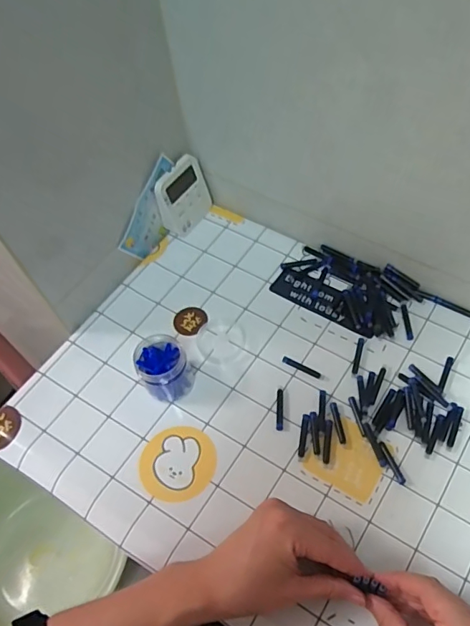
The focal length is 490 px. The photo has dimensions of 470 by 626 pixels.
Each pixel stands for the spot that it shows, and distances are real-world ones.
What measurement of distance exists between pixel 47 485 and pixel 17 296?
0.698 m

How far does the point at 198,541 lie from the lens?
444mm

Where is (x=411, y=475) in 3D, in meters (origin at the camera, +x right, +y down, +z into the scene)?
(0.177, 0.162, 0.455)

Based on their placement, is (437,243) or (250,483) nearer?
(250,483)

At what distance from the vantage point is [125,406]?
53.2 centimetres

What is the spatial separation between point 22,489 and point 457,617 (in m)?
1.106

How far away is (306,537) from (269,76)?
1.443ft

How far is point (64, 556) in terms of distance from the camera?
1.158 meters

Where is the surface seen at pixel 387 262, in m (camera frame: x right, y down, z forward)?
(0.186, -0.059, 0.586)

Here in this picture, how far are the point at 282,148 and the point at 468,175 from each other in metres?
0.212

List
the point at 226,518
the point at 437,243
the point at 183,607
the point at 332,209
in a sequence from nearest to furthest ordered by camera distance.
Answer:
the point at 183,607 → the point at 226,518 → the point at 437,243 → the point at 332,209

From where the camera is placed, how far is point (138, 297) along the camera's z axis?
0.618 meters

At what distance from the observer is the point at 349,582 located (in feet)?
1.208

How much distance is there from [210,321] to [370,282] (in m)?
0.197

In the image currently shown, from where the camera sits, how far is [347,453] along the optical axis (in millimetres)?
474

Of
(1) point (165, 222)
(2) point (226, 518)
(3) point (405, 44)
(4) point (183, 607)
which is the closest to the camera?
(4) point (183, 607)

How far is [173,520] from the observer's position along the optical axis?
1.495 ft

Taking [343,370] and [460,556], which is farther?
[343,370]

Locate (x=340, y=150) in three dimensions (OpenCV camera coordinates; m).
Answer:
(0.114, -0.168, 0.530)

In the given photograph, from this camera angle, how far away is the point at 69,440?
1.682ft

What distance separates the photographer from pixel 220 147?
2.081 feet

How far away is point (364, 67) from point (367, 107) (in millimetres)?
35

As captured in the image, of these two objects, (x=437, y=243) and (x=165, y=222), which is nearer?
(x=437, y=243)
